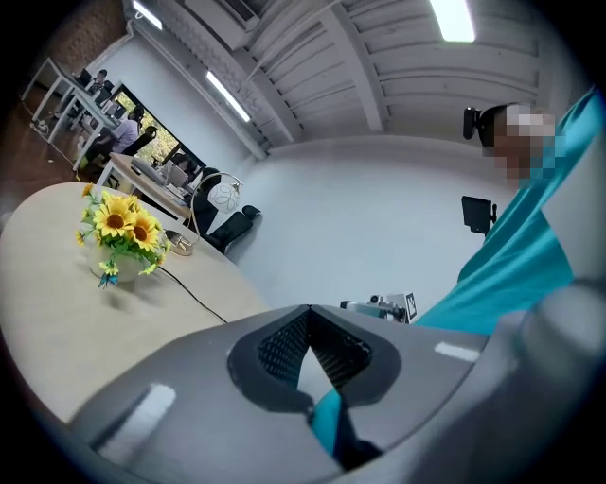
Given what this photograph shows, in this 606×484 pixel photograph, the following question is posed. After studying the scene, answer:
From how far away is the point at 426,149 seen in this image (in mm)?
1222

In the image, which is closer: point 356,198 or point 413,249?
point 413,249

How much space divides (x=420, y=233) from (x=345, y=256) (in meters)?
0.656

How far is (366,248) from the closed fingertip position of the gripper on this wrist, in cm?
114.8

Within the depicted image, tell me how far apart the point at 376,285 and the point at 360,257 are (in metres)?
0.265

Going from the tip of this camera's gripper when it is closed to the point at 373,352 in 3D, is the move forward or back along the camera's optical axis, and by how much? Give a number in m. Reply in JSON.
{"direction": "back", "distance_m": 0.047}

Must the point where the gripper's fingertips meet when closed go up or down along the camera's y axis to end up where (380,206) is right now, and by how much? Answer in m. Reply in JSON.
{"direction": "up", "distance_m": 0.355}

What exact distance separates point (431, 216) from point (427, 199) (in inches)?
7.32

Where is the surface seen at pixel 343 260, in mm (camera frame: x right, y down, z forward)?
(330, 191, 1192)

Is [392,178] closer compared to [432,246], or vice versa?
[432,246]

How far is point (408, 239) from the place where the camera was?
0.987 m

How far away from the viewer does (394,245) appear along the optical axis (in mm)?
1031

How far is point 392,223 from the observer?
111.2cm

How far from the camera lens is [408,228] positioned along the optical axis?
1.023 metres

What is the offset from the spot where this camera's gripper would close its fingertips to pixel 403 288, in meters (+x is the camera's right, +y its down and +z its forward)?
(0.690, 0.305, 0.750)

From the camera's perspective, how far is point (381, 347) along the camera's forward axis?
2.54 inches

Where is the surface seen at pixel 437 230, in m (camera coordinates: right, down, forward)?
(1.047, -0.063, 0.883)

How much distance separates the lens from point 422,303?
74.8 cm

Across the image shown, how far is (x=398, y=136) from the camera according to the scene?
5.087 ft

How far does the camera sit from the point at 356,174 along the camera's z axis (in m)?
1.600

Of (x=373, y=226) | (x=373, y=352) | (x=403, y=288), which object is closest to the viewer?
(x=373, y=352)

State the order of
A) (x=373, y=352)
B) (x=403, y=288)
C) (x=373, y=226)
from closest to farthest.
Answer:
(x=373, y=352), (x=403, y=288), (x=373, y=226)

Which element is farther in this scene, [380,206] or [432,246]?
[380,206]

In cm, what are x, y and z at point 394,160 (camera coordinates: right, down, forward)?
(105.8, -92.4, 140.3)

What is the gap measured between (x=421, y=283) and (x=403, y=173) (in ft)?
3.700

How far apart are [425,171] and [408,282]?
3.793ft

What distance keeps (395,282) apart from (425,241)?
1.321 ft
